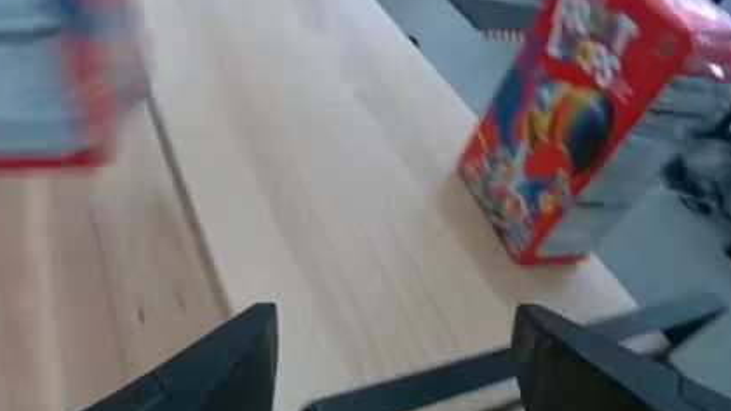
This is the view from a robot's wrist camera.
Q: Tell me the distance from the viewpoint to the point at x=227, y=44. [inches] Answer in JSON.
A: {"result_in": 13.0}
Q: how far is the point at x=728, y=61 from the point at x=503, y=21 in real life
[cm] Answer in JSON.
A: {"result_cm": 367.3}
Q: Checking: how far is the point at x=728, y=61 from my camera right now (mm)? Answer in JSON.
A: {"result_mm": 207}
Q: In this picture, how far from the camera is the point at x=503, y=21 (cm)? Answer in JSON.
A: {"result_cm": 363.7}
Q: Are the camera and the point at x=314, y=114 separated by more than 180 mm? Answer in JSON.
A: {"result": true}
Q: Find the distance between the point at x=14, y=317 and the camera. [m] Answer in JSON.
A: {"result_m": 0.319}
